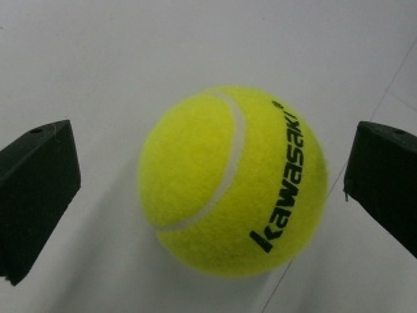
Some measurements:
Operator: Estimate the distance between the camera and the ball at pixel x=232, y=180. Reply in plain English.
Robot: 73 millimeters, roughly.
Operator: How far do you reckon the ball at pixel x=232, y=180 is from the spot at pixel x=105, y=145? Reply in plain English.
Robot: Roughly 83 millimeters in a straight line.
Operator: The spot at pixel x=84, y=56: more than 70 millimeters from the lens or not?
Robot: Yes
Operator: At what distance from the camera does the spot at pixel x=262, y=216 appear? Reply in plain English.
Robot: That's 74 millimeters.
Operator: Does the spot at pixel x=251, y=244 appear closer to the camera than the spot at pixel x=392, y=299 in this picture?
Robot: Yes
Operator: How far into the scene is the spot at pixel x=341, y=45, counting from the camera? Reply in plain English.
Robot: Somewhere near 174 millimeters.
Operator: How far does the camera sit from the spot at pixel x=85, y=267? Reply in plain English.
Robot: Close to 118 millimeters.
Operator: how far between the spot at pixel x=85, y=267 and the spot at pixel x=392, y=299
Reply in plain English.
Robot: Around 141 millimeters, point to point.
